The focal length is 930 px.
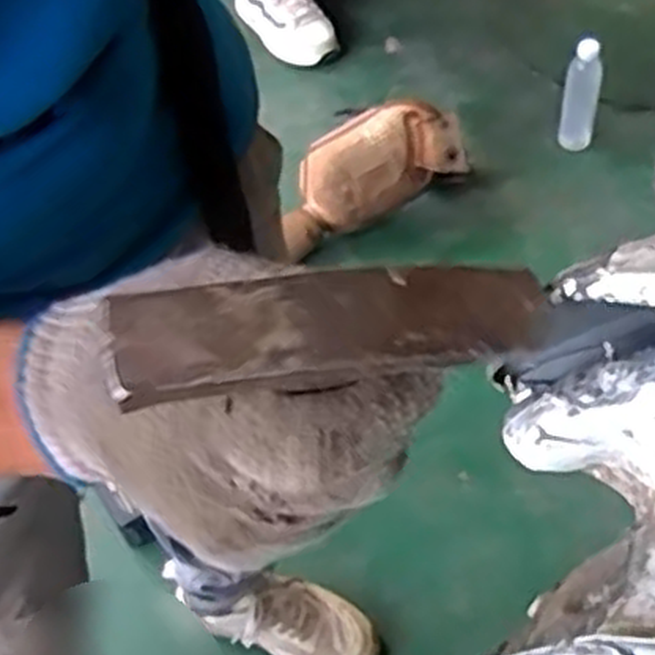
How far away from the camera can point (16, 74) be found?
1.228ft

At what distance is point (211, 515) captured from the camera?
25.8cm

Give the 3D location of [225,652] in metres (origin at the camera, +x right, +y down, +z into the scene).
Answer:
(-0.130, 0.416, 1.188)

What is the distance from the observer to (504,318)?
8.16 inches

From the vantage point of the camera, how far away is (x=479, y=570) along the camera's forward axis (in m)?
1.209

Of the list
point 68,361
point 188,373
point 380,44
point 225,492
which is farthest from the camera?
point 380,44

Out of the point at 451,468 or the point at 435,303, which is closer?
the point at 435,303

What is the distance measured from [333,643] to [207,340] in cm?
99.7

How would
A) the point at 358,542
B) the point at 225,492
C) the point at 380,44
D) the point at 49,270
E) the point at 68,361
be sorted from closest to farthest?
the point at 225,492 → the point at 68,361 → the point at 49,270 → the point at 358,542 → the point at 380,44

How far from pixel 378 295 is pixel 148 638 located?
3.478ft

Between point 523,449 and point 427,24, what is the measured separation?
1.850 meters

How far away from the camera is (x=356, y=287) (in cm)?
19.9

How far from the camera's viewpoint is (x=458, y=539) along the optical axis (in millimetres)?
1230

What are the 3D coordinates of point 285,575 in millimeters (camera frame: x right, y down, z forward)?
(-52, 310, 1157)

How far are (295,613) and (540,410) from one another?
93.9 cm

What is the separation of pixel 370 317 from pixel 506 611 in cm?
107.4

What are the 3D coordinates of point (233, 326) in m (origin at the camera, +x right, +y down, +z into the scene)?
(-0.019, 0.000, 0.193)

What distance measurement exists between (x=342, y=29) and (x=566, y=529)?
1.168 metres

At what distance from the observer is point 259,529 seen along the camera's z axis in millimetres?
268

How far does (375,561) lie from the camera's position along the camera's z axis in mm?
1217

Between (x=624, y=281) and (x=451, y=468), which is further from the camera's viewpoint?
(x=451, y=468)

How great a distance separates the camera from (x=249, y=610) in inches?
43.24

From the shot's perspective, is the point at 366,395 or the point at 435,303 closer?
the point at 435,303
